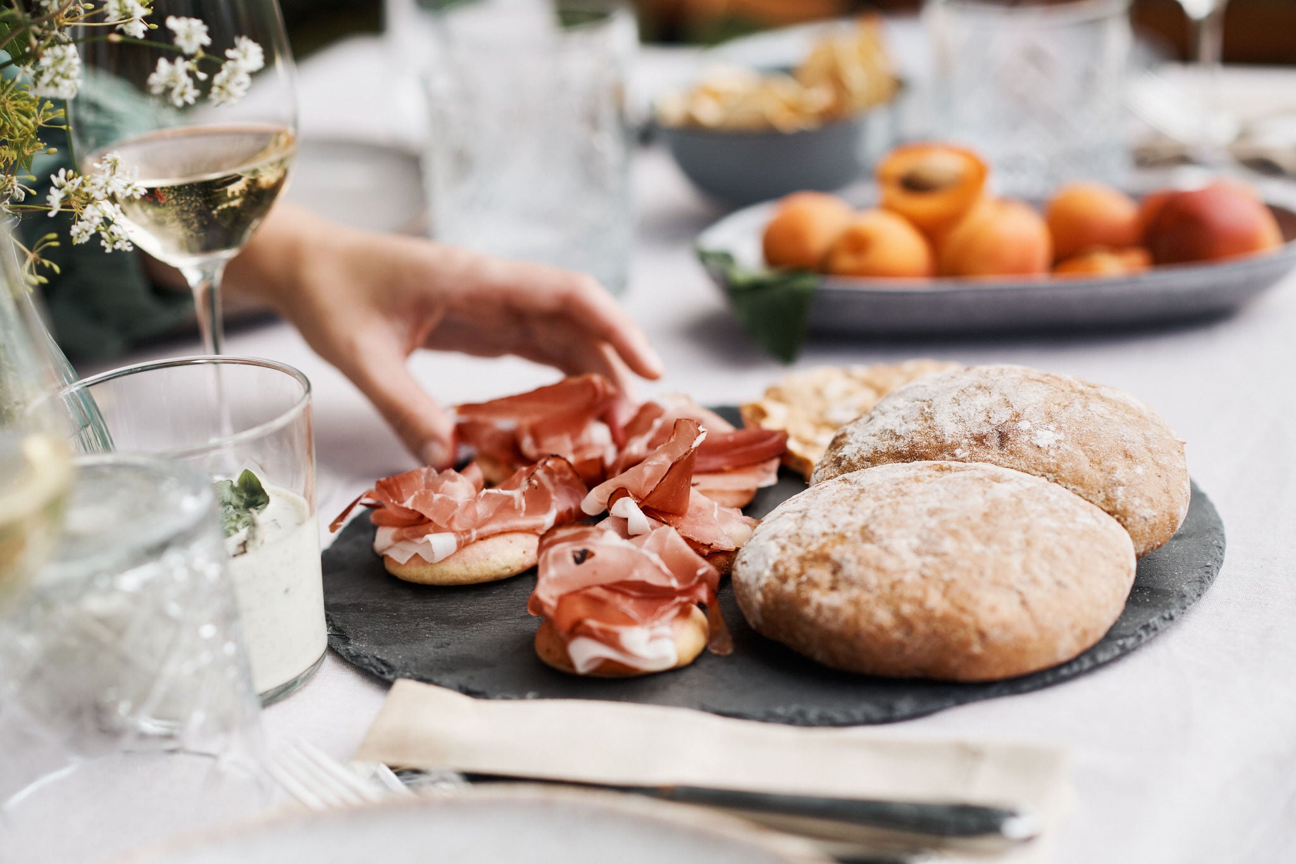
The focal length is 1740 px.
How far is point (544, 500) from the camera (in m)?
0.622
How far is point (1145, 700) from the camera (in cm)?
52.1
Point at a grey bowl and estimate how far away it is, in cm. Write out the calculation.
Location: (779, 157)
Edges: (681, 168), (893, 142)
Apparent size = sqrt((893 - 681)**2 + (168 - 142)**2) = 214 px
Actual size ~ 11.8 cm
Distance = focal length * actual size / apparent size = 1740 * 11.8 / 214 = 95.9 cm
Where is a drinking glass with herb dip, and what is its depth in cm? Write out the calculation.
Location: (245, 483)
Edges: (173, 361), (320, 662)
Apparent size = sqrt((320 - 173)**2 + (662 - 361)**2) = 335 px
Actual size ~ 10.4 cm
Distance = focal length * actual size / apparent size = 1740 * 10.4 / 335 = 54.0 cm
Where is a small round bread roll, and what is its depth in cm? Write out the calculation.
Location: (936, 571)
Edges: (734, 571), (1130, 571)
Apparent size = 1130 - 734 = 396 px
Actual size ~ 12.0 cm
Distance = focal length * actual size / apparent size = 1740 * 12.0 / 396 = 52.7 cm
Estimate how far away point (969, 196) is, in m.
0.851
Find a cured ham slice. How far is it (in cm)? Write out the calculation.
Location: (468, 508)
Edges: (331, 526), (585, 490)
Apparent size = sqrt((585 - 331)**2 + (526 - 490)**2) = 257 px
Actual size ~ 9.1 cm
Distance = focal length * actual size / apparent size = 1740 * 9.1 / 257 = 61.6 cm
